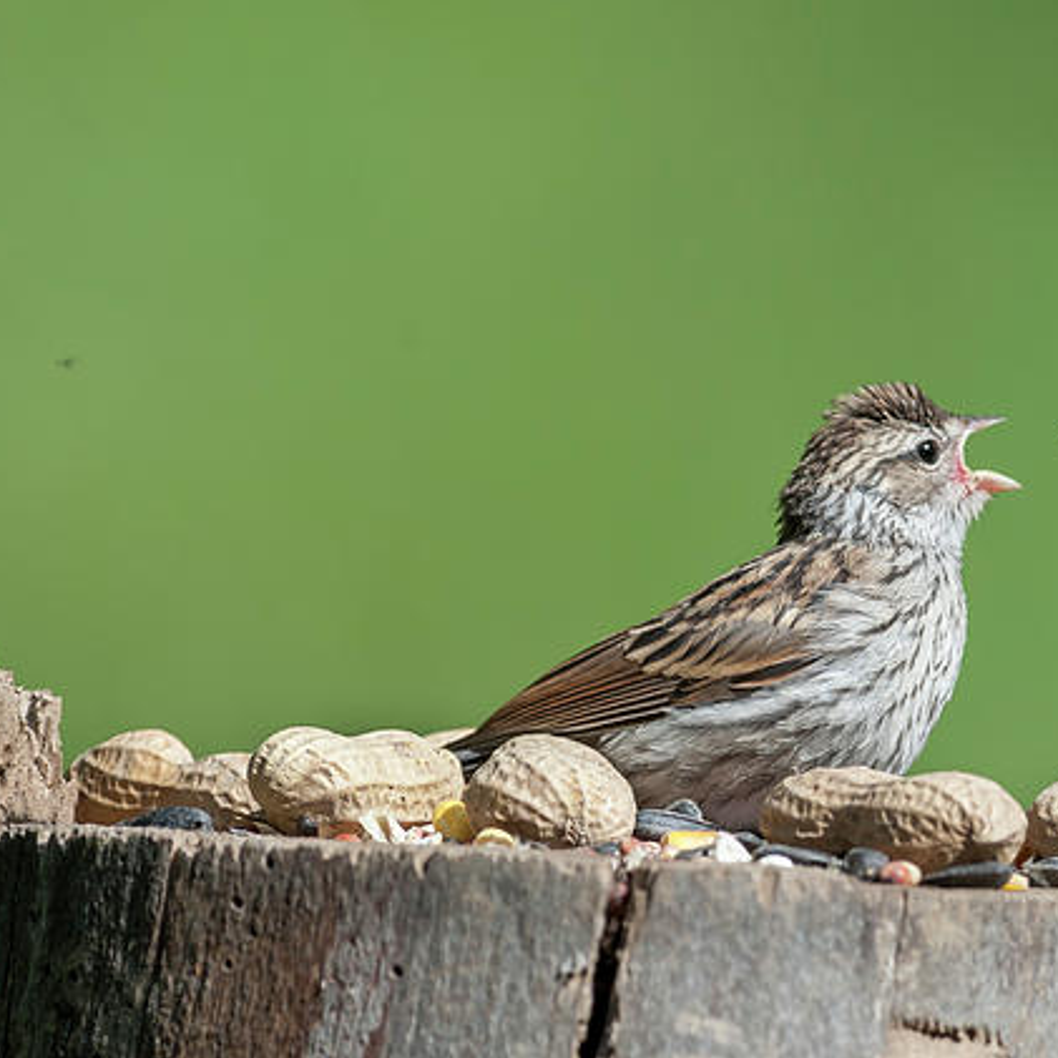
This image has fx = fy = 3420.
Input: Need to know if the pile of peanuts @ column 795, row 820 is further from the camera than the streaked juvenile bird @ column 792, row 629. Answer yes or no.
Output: No
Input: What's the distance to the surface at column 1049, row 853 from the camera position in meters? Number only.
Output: 0.482
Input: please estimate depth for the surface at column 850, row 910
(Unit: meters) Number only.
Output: 0.425
